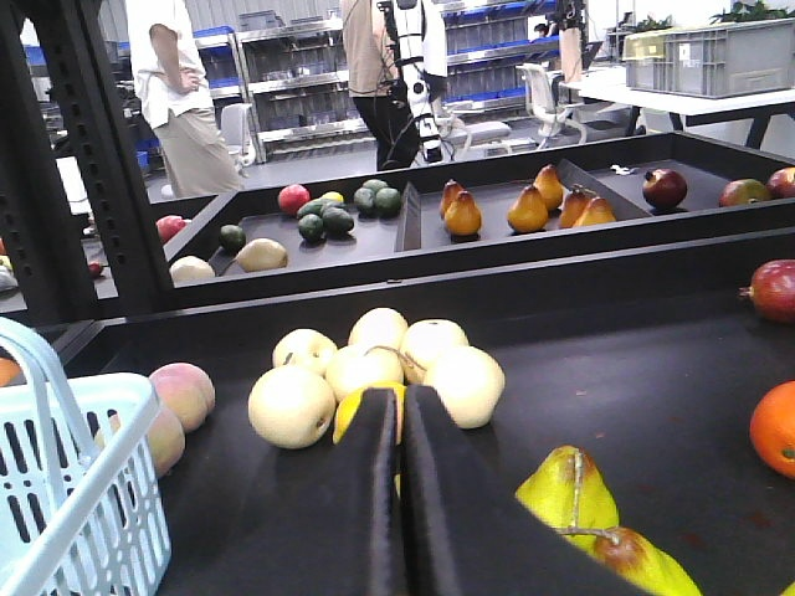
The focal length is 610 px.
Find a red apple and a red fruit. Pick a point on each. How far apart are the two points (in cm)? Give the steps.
Red apple: pixel (293, 195), depth ≈ 154.4 cm
Red fruit: pixel (772, 291), depth ≈ 71.2 cm
Offset in the image plane ≈ 72.3 cm
Depth offset = 154.4 − 71.2 = 83.2 cm
Total distance = √(offset in the image plane² + depth offset²) = √(72.3² + 83.2²) = 110.2 cm
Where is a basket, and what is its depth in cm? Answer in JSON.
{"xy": [83, 530], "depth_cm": 36.5}
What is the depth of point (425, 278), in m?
0.850
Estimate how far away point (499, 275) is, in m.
0.833
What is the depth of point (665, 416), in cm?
60.1
